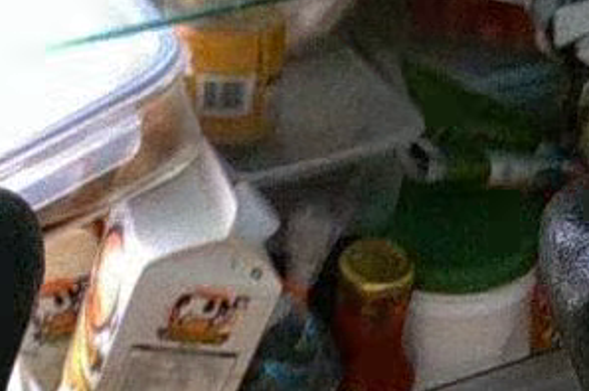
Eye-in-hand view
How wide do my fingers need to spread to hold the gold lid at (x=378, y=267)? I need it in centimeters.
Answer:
3.6 centimeters
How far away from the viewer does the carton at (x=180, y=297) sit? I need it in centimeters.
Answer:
35.2 centimeters
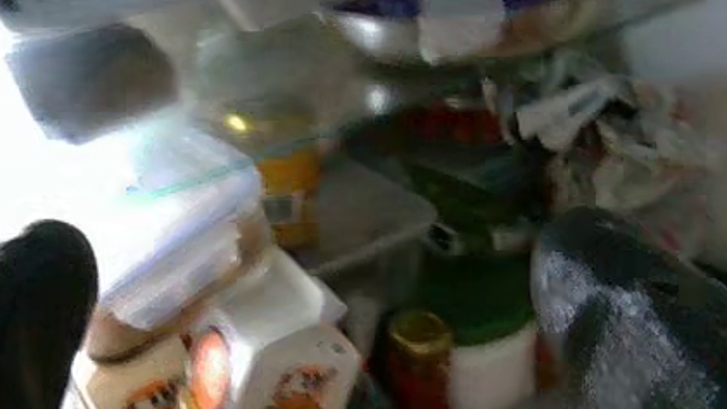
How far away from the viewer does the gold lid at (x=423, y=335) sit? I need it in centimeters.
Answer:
43.0 centimeters
